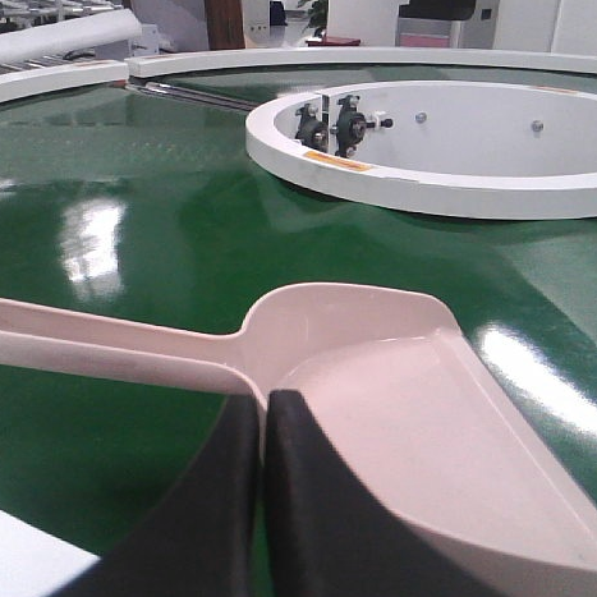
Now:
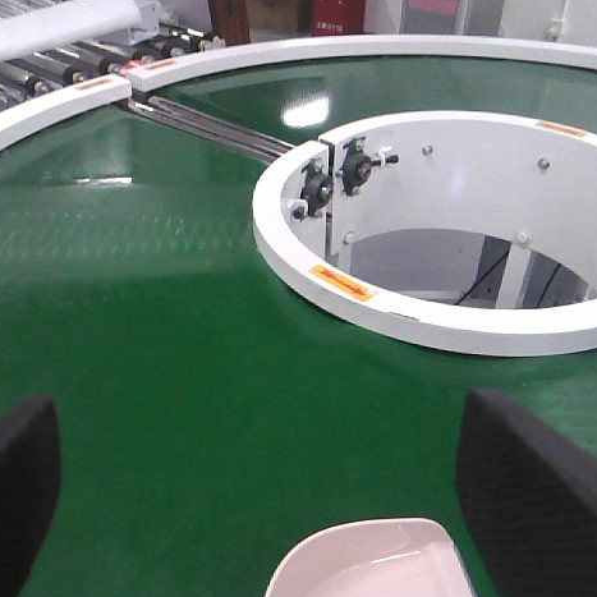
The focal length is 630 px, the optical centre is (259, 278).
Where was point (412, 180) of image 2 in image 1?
[406, 147]
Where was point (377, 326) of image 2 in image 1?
[375, 198]
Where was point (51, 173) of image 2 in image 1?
[43, 119]
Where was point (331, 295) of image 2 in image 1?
[326, 172]
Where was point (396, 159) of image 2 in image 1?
[391, 123]
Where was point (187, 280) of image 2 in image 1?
[177, 177]
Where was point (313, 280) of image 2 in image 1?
[307, 161]
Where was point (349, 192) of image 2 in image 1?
[344, 152]
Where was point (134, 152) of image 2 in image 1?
[129, 112]
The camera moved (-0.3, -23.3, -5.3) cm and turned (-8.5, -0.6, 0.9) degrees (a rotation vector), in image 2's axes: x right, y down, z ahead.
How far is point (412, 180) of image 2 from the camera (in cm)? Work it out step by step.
Same point in image 1: (406, 147)
Lens distortion: small
With the camera's turn undone = (406, 147) rotated by (8.5, 0.6, -0.9) degrees = (417, 43)
Disparity in y = 43 − 180 = -137 px
Pixels from centre = 43 − 278 = -235 px
Depth = (focal length × move down − pixels from centre × move ahead) / disparity = (630 × (-23.3) − (-235) × (-5.3)) / (-137) = (-14679 − 1245.5) / (-137) = -15924.5 / (-137) = 116.2 cm
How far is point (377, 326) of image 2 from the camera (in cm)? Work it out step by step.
Same point in image 1: (375, 198)
Lens distortion: small
With the camera's turn undone = (375, 198) rotated by (8.5, 0.6, -0.9) degrees = (383, 98)
Disparity in y = 98 − 326 = -228 px
Pixels from centre = 98 − 278 = -180 px
Depth = (focal length × move down − pixels from centre × move ahead) / disparity = (630 × (-23.3) − (-180) × (-5.3)) / (-228) = (-14679 − 954) / (-228) = -15633 / (-228) = 68.6 cm
